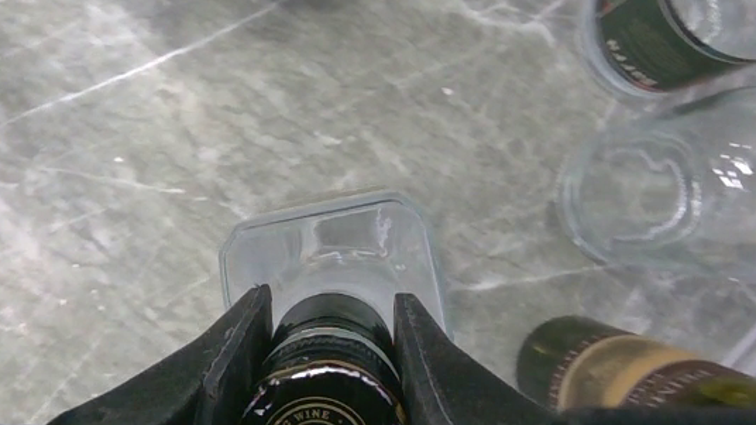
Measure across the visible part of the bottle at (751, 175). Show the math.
Actual span ~ 9.1 cm
Edge pixels: (751, 88), (751, 281)
Span in pixels = 281 - 88 = 193 px
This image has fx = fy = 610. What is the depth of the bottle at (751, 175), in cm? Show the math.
Distance from the camera = focal length * actual span / span in pixels = 610 * 9.1 / 193 = 28.8 cm
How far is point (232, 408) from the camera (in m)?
0.077
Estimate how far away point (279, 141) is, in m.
0.400
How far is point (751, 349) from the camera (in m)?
0.431
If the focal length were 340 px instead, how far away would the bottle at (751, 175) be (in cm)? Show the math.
Distance from the camera = focal length * actual span / span in pixels = 340 * 9.1 / 193 = 16.0 cm
